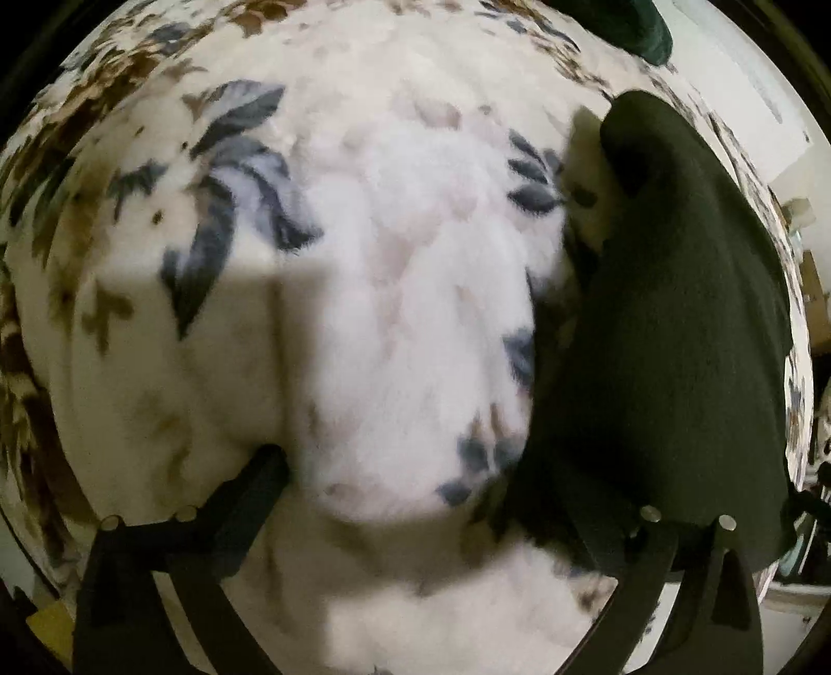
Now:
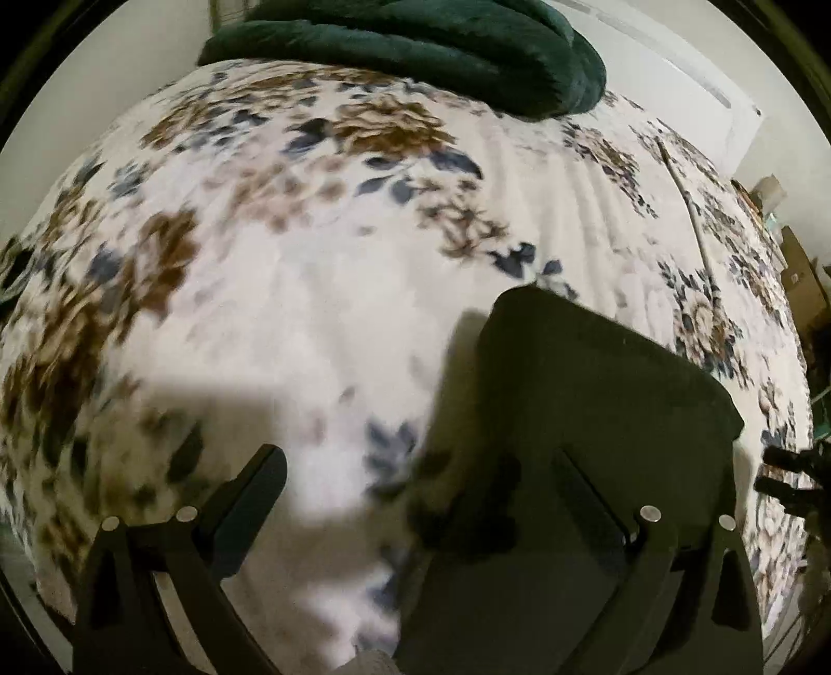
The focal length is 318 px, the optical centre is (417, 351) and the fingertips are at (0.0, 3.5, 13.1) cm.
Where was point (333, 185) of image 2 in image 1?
[451, 3]
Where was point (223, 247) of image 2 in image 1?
[334, 5]
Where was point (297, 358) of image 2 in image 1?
[425, 70]
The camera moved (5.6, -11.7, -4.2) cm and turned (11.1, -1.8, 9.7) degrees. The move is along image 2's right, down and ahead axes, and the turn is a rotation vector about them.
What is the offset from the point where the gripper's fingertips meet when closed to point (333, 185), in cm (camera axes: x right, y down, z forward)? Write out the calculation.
Match in image 1: (451, 3)
Lens distortion: large, but it mostly cancels out here
Corrected for the turn = (451, 3) rotated by (-11.1, 1.8, -9.7) degrees = (410, 114)
Parallax in x = 410 - 333 = 77 px
Pixels from centre = 410 - 417 = -7 px
Depth = (focal length × move right - pixels from centre × move ahead) / parallax = (318 × 5.6 - (-7) × (-4.2)) / 77 = (1780.8 - 29.4) / 77 = 1751.4 / 77 = 22.7 cm
Right of the camera ≈ -6.8 cm
Down from the camera ≈ -13.5 cm
Offset = (right, down, depth) - fingertips = (-6.8, -13.5, 22.7) - (0.0, 3.5, 13.1) = (-6.8, -17.0, 9.6) cm
Would closing now pinch that exact spot? no
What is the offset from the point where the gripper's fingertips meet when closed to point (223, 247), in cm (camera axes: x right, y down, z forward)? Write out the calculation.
Match in image 1: (334, 5)
Lens distortion: too large to triangulate
Depth ≈ 19.6 cm
Right of the camera ≈ -14.5 cm
Down from the camera ≈ -7.8 cm
Offset = (right, down, depth) - fingertips = (-14.5, -7.8, 19.6) - (0.0, 3.5, 13.1) = (-14.5, -11.3, 6.5) cm
Would closing now pinch that exact spot? no
